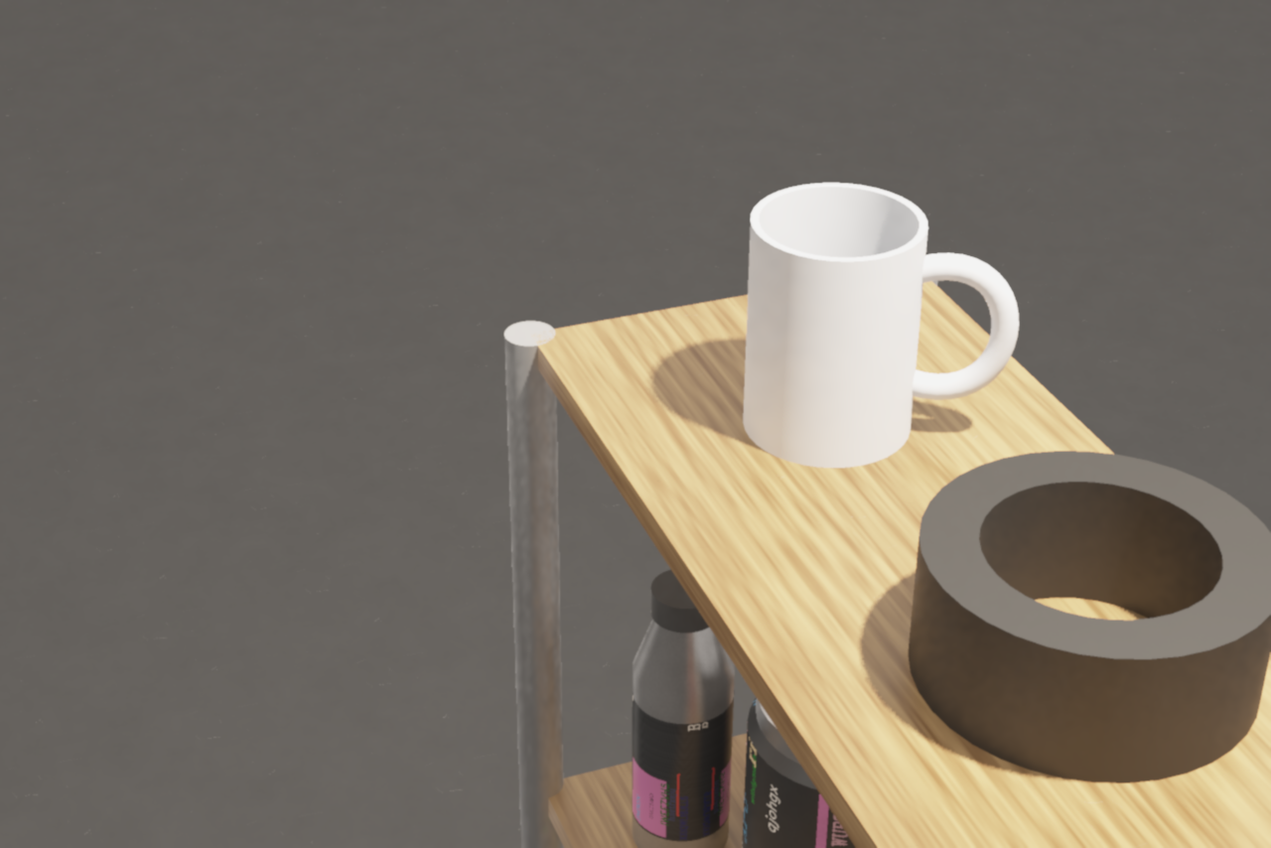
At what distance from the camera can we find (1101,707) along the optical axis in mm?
623

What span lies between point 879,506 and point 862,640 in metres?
0.081

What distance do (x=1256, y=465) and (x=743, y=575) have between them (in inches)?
62.41

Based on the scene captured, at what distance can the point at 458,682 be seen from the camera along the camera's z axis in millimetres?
1877

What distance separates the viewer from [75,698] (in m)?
1.856

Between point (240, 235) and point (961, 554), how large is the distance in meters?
2.085

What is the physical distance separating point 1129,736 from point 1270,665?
8.6cm

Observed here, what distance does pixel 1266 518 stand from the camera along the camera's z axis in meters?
2.105

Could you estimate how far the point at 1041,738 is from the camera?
25.00 inches

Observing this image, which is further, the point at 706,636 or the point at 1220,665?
the point at 706,636

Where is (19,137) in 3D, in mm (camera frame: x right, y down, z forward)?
(-853, -397, 2887)

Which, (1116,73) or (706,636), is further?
(1116,73)

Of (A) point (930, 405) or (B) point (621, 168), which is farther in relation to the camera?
(B) point (621, 168)

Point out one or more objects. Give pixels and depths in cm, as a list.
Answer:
- mug (850, 324): 75.5 cm
- bottle (680, 727): 91.6 cm

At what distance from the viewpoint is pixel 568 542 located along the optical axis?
6.772 feet

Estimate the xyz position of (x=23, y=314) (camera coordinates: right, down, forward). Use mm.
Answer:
(-721, -129, 2457)

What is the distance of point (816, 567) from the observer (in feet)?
2.405

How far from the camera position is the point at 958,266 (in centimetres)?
76.6
